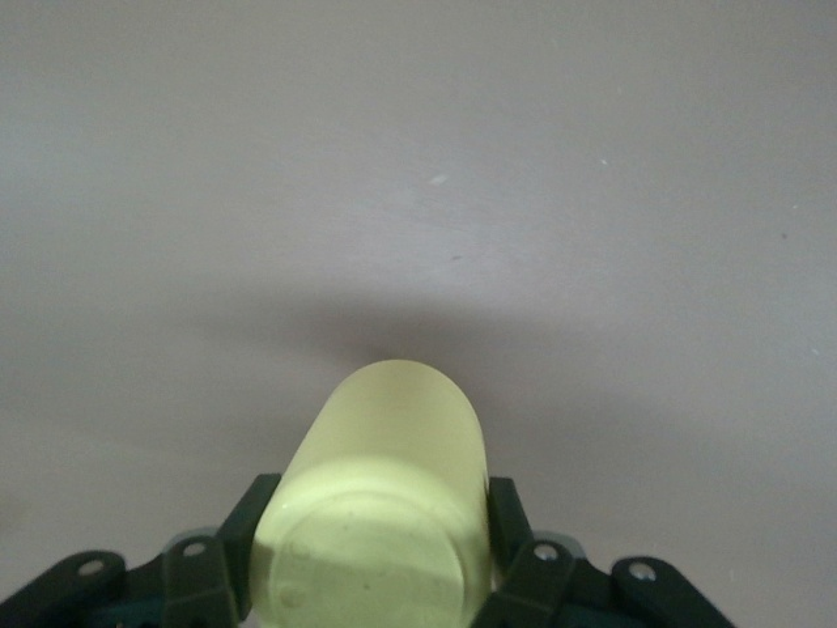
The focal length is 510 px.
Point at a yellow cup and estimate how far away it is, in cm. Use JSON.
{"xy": [370, 539], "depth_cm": 11.5}
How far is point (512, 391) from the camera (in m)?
0.283
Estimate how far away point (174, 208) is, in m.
0.278
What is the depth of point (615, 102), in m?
0.269
